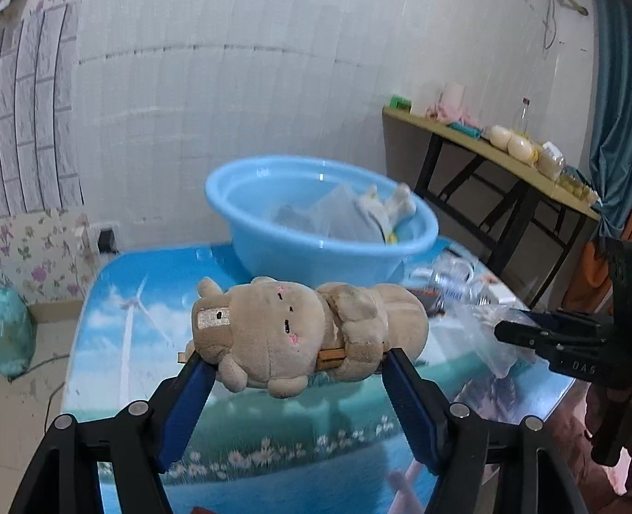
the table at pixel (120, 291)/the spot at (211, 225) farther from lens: the spot at (211, 225)
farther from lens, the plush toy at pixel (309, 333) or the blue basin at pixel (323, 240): the blue basin
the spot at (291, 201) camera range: 40.3 centimeters
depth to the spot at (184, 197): 72.4 centimeters
